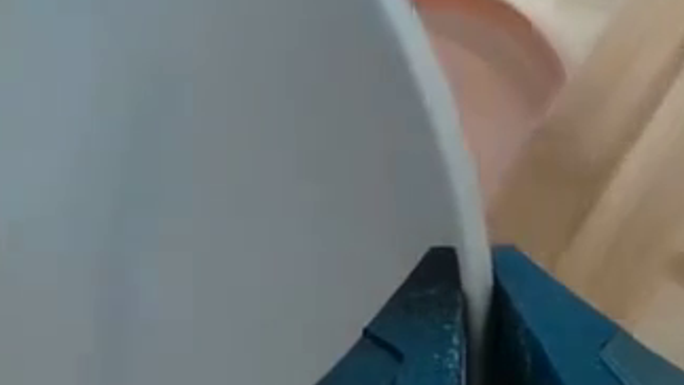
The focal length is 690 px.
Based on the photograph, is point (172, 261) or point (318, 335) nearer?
point (318, 335)

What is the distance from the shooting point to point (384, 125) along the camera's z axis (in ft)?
0.37

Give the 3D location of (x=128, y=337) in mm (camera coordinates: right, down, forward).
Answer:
(-49, 33, 165)

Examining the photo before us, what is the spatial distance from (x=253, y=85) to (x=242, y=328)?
50mm

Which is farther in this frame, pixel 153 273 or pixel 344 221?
pixel 153 273

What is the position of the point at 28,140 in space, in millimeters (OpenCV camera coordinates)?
(-75, -13, 173)

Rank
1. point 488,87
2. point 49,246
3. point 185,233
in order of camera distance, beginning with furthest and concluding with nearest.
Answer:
point 488,87 > point 49,246 > point 185,233

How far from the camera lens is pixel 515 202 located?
6.54 inches

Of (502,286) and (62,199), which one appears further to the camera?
(62,199)

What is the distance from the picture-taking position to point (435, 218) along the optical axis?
109 mm

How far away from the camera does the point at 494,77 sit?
1.152 feet

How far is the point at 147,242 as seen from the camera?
15.9cm

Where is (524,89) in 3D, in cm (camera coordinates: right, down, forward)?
(9.4, -5.3, 34.2)

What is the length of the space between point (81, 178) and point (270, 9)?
0.07m

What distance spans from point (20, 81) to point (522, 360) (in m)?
0.14

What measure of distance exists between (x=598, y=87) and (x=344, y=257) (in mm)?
85

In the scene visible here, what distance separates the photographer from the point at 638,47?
164 millimetres

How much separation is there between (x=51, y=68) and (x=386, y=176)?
0.09m

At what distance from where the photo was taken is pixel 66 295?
6.90 inches

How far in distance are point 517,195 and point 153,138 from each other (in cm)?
8.6

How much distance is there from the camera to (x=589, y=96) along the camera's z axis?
0.17 metres

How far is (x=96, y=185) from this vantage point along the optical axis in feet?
0.54

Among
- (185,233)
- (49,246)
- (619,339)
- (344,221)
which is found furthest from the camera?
(49,246)
